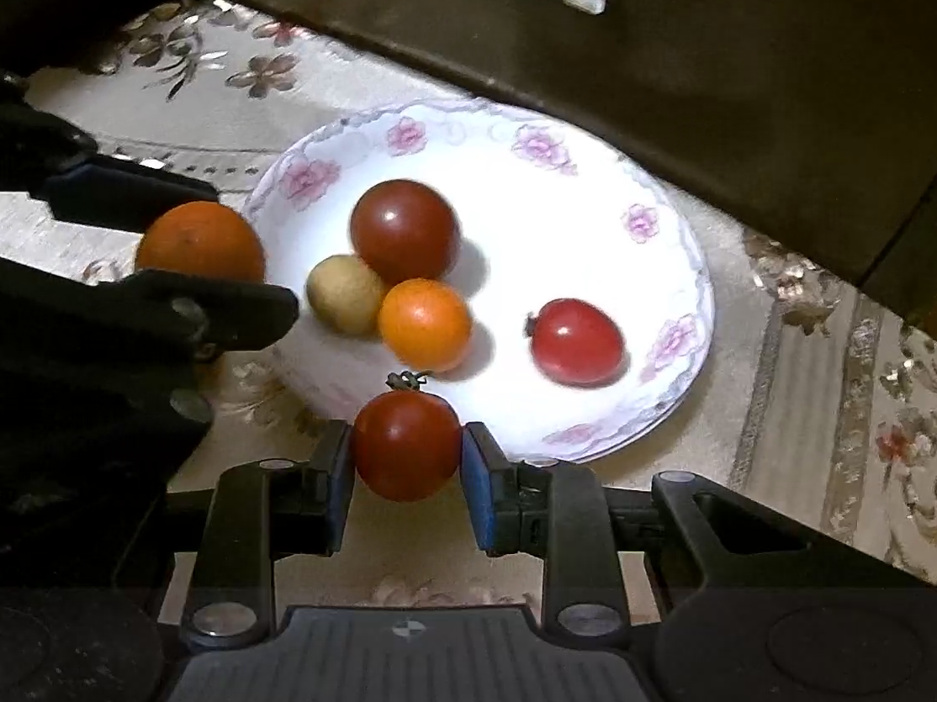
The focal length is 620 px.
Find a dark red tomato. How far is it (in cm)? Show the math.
Position in the image: (405, 231)
Opposite edges: (351, 239), (457, 223)
Size in the image = sqrt((457 - 351)**2 + (239 - 223)**2) = 107 px
Real size ~ 3.9 cm
Depth = focal length * real size / size in the image = 620 * 3.9 / 107 = 22.6 cm
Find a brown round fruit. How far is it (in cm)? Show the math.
Position in the image: (344, 292)
Opposite edges: (336, 333), (352, 255)
Size in the image = sqrt((352 - 336)**2 + (333 - 255)**2) = 80 px
Real size ~ 2.8 cm
Depth = focal length * real size / size in the image = 620 * 2.8 / 80 = 21.7 cm
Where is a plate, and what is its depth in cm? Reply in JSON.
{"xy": [576, 172], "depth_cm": 27.5}
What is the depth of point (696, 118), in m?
0.27
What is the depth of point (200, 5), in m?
0.38
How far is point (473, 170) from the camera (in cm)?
28.4
